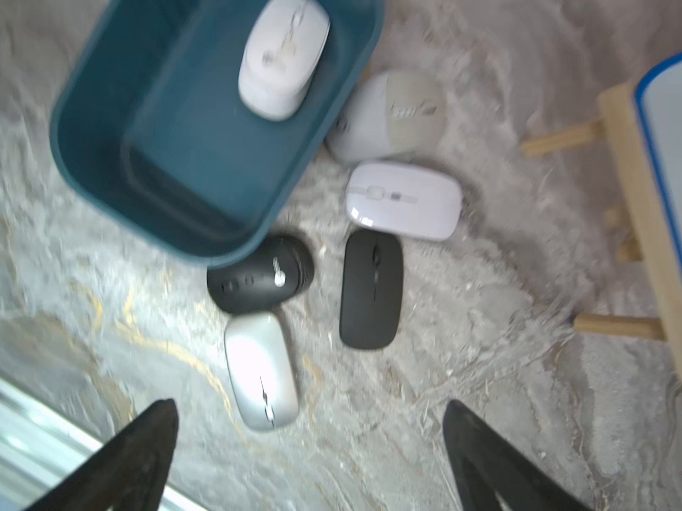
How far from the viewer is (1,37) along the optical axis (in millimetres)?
213

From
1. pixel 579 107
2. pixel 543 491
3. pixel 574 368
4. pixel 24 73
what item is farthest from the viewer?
pixel 574 368

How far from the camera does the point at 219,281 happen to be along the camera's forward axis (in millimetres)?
243

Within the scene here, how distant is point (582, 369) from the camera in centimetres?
34.2

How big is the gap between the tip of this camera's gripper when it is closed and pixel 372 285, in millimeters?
180

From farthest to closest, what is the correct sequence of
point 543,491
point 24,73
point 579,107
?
point 579,107, point 24,73, point 543,491

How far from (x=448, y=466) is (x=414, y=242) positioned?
22.9cm

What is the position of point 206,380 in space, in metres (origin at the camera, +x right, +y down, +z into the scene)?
(-0.133, 0.115, 0.269)

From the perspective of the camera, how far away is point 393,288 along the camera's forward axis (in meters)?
0.275

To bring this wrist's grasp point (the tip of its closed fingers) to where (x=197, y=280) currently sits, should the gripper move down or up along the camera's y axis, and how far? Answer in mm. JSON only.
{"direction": "up", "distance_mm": 27}

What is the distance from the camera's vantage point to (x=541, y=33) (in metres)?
0.303

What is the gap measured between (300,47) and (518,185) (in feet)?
0.807

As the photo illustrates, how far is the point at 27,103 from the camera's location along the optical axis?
0.723 feet

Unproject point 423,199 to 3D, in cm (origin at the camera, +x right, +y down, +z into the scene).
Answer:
(7.3, -4.7, 27.0)

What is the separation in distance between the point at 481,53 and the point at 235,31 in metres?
0.236

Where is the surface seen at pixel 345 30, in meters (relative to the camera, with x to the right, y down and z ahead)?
(0.003, -0.187, 0.254)

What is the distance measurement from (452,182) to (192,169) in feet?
0.788

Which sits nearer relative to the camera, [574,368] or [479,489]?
[479,489]

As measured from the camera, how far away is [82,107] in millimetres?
186

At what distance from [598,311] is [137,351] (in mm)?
476

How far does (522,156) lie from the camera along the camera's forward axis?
0.310 metres

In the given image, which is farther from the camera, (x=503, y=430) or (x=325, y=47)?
(x=503, y=430)

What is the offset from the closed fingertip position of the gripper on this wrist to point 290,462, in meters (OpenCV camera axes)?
(-0.044, 0.148, 0.196)

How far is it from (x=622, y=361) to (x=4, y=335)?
24.67 inches

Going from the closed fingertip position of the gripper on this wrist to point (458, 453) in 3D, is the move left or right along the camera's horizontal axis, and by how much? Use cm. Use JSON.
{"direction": "right", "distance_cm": 4.7}

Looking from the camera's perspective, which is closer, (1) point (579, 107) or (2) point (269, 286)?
(2) point (269, 286)

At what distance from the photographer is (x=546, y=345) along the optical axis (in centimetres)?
33.2
